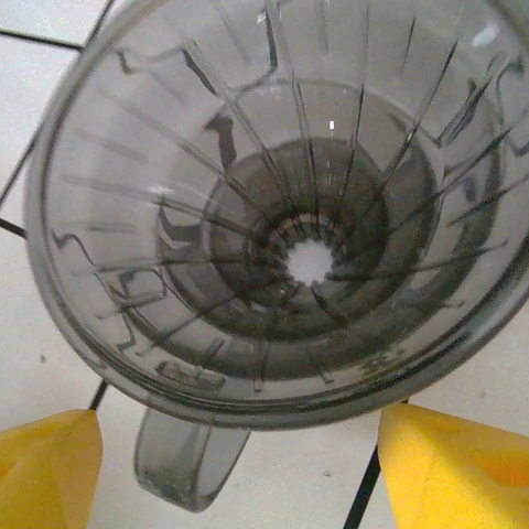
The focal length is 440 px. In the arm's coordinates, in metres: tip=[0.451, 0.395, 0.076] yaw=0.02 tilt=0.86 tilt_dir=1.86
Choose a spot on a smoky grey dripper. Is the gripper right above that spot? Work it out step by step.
Smoky grey dripper: at (305, 209)
Going straight down, the gripper lands at: (288, 429)
Offset right in the picture ≈ 0.013 m
Offset up in the picture ≈ 0.074 m
Picture right, in the arm's axes = (cos(yaw), sin(yaw)) = (cos(0.02), sin(0.02)) = (1.000, 0.020)
Picture up, in the arm's axes = (-sin(yaw), cos(yaw)) = (-0.020, 1.000)
Move = offset right * picture right + offset up * picture up = 0.013 * (1.000, 0.020) + 0.074 * (-0.020, 1.000) = (0.012, 0.074) m
Target = tip + move = (0.451, 0.395) + (0.012, 0.074) = (0.463, 0.469) m
Distance to move = sqrt(0.012^2 + 0.074^2) = 0.075 m
Lined up (within 0.02 m)? 0.075 >= 0.02, so no
